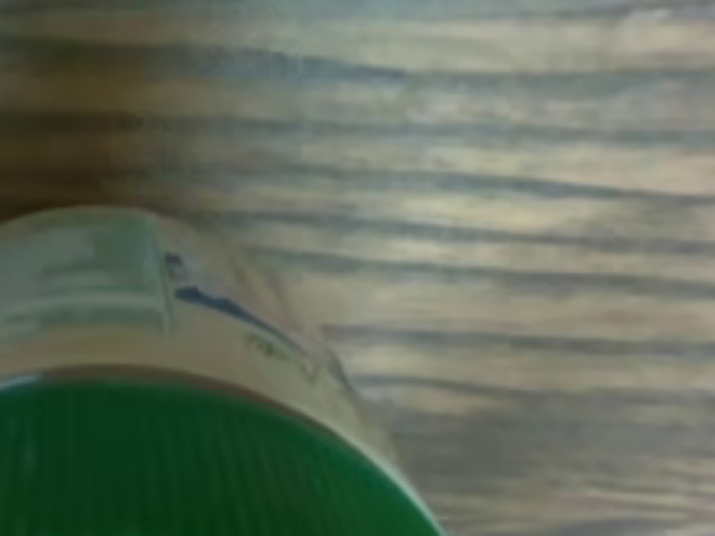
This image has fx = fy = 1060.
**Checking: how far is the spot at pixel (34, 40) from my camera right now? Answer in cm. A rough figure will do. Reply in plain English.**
Looking through the camera, the spot at pixel (34, 40) is about 13 centimeters away.

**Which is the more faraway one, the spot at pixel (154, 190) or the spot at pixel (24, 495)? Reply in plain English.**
Between the spot at pixel (154, 190) and the spot at pixel (24, 495), the object deeper in the scene is the spot at pixel (154, 190).

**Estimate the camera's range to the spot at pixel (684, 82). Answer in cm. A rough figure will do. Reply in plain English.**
The depth of the spot at pixel (684, 82) is 15 centimeters.

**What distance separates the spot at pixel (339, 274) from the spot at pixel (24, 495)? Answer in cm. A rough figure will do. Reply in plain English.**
The direct distance between the spot at pixel (339, 274) and the spot at pixel (24, 495) works out to 9 centimeters.

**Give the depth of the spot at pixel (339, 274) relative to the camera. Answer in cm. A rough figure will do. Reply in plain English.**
Measured from the camera, the spot at pixel (339, 274) is 15 centimeters away.

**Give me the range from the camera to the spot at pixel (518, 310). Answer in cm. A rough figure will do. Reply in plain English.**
In this image, the depth of the spot at pixel (518, 310) is roughly 16 centimeters.

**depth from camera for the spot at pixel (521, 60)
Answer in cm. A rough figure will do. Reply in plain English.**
The spot at pixel (521, 60) sits 15 centimeters from the camera.

